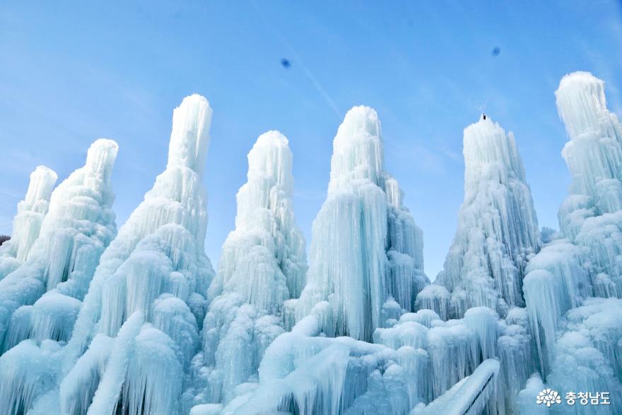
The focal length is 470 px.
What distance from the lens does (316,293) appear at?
15.2 metres

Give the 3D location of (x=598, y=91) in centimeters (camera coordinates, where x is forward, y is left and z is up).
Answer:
(1719, -1045, 423)

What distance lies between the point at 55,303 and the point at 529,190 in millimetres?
17718

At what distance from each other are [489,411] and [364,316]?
4.32 meters

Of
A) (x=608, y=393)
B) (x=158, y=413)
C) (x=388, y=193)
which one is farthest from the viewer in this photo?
(x=388, y=193)

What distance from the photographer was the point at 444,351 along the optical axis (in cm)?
1324

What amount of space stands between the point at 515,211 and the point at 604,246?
9.37 feet

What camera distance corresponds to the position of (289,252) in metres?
18.4

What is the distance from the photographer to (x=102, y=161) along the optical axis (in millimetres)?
22750

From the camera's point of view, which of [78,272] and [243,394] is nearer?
[243,394]

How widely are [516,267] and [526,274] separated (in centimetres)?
41

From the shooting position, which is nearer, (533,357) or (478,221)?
(533,357)

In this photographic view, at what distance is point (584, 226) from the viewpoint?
14633 mm

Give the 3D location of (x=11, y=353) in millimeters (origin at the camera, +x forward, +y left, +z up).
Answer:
(15836, 10027, -4913)

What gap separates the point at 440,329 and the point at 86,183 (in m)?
17.2

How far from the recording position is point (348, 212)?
15594mm

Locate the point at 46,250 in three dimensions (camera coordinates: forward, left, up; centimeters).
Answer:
(2022, 1132, -183)

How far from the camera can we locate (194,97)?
71.1 ft

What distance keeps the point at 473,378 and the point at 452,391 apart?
0.71m

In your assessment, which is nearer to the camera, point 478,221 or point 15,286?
point 478,221

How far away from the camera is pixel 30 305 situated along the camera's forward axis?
62.6ft

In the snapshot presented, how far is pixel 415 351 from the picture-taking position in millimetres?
12984

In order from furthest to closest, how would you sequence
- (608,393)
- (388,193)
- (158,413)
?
(388,193)
(158,413)
(608,393)
